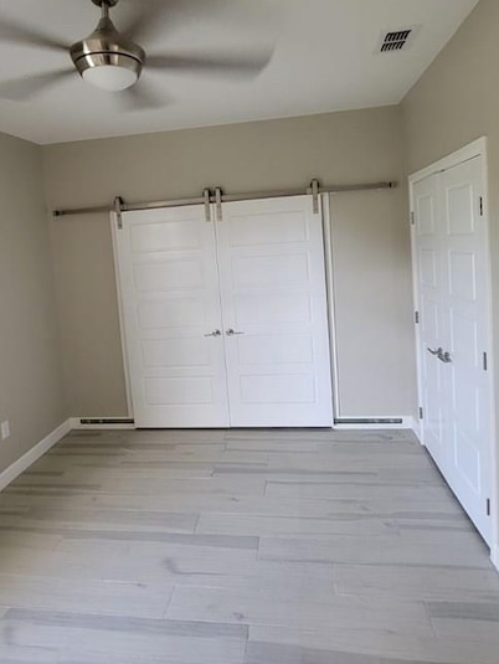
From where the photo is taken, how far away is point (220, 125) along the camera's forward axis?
3430 millimetres

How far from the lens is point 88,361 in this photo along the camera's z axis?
13.2ft

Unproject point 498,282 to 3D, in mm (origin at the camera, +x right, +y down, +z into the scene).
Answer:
(1080, -233, 1972)

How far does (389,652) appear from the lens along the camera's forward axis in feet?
6.35

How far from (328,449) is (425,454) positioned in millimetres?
677

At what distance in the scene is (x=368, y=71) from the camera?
2521 millimetres

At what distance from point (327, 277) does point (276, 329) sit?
1.97 feet

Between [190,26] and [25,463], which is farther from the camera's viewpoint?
[25,463]

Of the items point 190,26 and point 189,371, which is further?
point 189,371

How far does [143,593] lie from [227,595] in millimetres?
399

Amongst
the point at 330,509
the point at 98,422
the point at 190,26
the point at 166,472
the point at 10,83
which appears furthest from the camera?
the point at 98,422

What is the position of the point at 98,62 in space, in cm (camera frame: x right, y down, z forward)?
(-53, -94, 141)

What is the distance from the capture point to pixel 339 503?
288 centimetres

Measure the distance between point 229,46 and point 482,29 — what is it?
1137mm

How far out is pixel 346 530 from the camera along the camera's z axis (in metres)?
2.64

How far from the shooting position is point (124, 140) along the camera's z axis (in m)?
3.54

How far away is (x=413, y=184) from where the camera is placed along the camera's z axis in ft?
10.1

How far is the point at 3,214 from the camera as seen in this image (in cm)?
318

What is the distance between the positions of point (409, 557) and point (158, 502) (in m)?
1.49

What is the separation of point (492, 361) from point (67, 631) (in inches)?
87.1

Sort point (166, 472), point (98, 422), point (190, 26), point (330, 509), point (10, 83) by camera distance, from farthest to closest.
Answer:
point (98, 422) > point (166, 472) > point (330, 509) > point (10, 83) > point (190, 26)

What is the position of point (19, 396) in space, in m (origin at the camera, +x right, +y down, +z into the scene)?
(-1.77, 0.47, 3.43)

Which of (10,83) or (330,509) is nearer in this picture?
(10,83)
